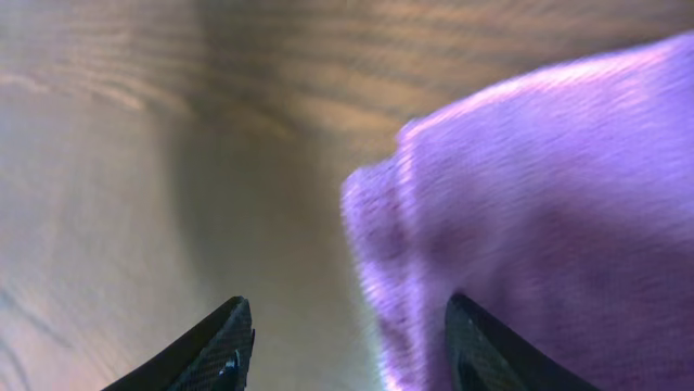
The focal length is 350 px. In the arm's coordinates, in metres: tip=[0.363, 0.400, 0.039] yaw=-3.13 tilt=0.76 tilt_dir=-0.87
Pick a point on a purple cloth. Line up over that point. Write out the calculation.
Purple cloth: pixel (524, 210)
Where the gripper would land: (404, 300)
Gap right in the picture ≈ 0.042 m
Gap up in the picture ≈ 0.033 m
Picture right, in the arm's axes = (cos(yaw), sin(yaw)) = (cos(-3.13), sin(-3.13)) = (-1.000, -0.012)
Picture up, in the arm's axes = (-sin(yaw), cos(yaw)) = (0.012, -1.000)
Move = gap right × picture right + gap up × picture up = 0.042 × (-1.000, -0.012) + 0.033 × (0.012, -1.000) = (-0.042, -0.034) m
Target = tip + move = (0.363, 0.400) + (-0.042, -0.034) = (0.321, 0.366) m
Length of the move = √((-0.042)² + (-0.034)²) = 0.054 m
Already lined up (within 0.02 m)? 0.054 ≥ 0.02, so no
